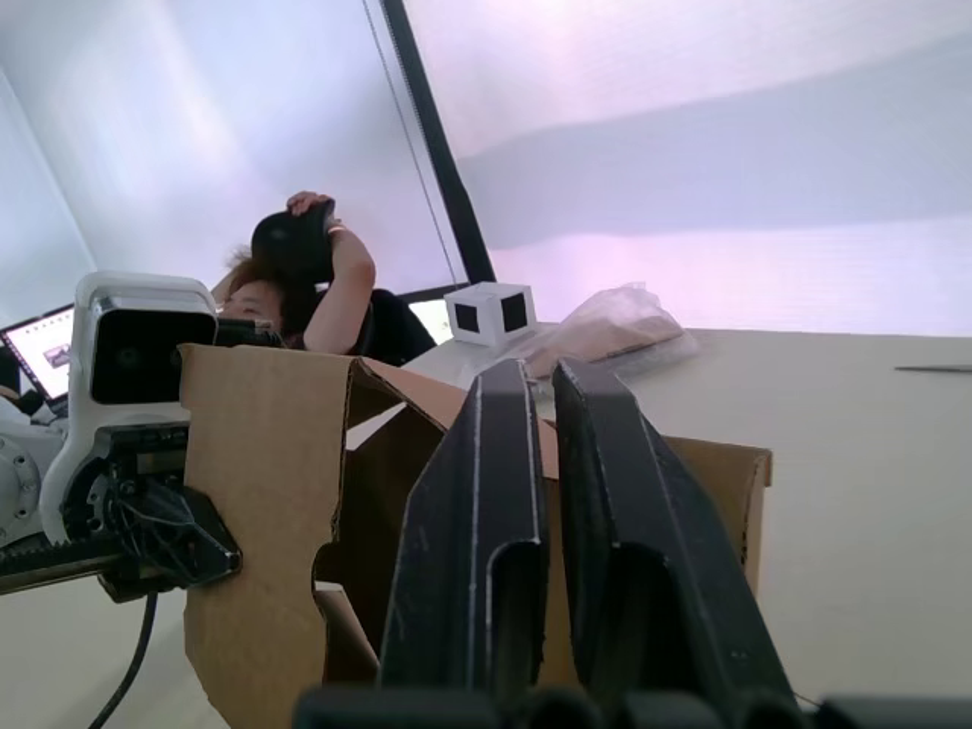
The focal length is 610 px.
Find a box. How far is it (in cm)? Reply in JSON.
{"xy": [491, 315], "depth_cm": 81.4}
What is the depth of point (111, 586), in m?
0.223
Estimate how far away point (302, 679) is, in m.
0.136
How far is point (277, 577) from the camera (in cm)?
14.6
